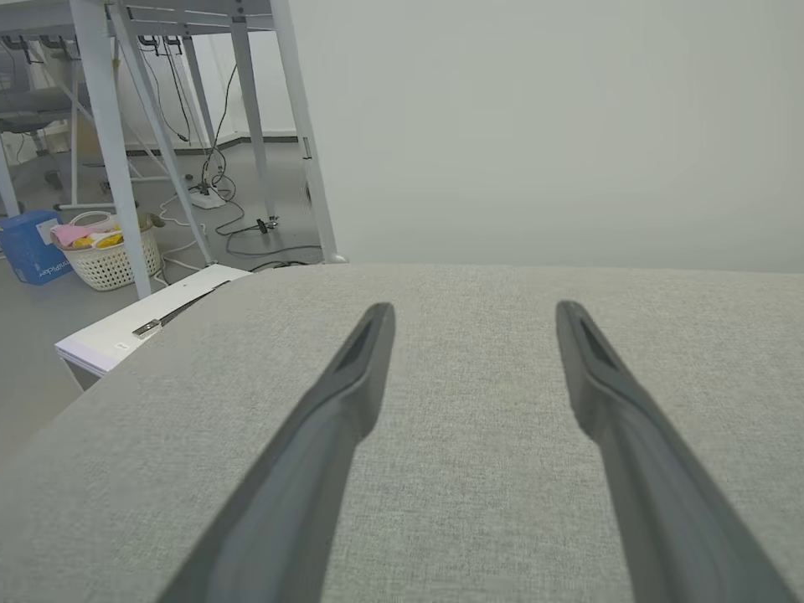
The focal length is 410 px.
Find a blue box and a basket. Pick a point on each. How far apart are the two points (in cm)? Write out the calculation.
Blue box: at (21, 231), depth ≈ 121.9 cm
Basket: at (100, 265), depth ≈ 118.6 cm
Gap in the image plane ≈ 32.4 cm
Depth gap = 121.9 − 118.6 = 3.3 cm
Straight-line distance = √(gap in the image plane² + depth gap²) = √(32.4² + 3.3²) = 32.6 cm
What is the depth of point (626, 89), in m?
0.552
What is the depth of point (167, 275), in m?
1.286
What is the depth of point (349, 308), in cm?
39.0
